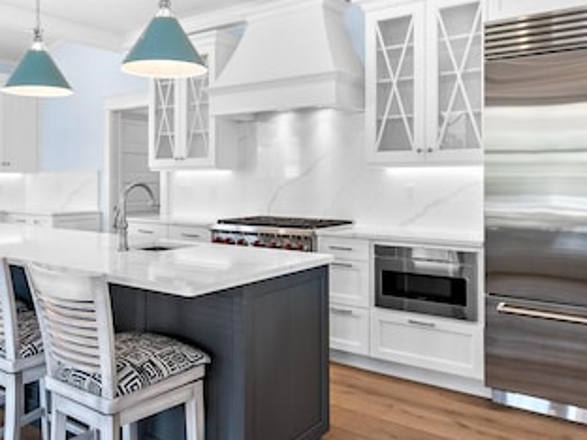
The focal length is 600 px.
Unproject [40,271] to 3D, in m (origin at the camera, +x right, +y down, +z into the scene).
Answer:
(-0.84, 0.17, 1.89)

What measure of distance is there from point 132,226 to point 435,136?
9.15ft

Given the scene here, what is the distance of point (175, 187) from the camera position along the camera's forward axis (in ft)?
18.4

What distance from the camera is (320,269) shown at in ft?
8.72

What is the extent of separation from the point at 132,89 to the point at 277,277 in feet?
13.8

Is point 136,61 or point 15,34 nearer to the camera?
point 136,61

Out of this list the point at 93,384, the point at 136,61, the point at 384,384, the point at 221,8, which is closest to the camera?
the point at 93,384

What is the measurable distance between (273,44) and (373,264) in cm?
175

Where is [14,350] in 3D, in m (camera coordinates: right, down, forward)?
(-1.08, 0.50, 2.23)

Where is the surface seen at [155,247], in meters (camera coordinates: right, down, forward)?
(-0.73, 0.14, 3.06)

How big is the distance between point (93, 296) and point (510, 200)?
2.42 metres

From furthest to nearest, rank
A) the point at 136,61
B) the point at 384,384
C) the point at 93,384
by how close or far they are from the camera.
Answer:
the point at 384,384
the point at 136,61
the point at 93,384

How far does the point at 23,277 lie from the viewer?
302 cm

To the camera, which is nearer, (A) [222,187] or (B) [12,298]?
(B) [12,298]

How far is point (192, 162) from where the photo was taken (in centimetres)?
500

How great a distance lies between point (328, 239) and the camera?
4.10 metres

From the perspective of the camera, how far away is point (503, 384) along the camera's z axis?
351 centimetres

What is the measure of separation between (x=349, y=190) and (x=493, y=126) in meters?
1.43

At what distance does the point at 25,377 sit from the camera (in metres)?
2.31

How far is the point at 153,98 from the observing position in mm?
5222

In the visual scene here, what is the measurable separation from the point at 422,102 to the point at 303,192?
1295 millimetres

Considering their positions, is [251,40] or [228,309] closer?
[228,309]

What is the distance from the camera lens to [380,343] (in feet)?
13.0
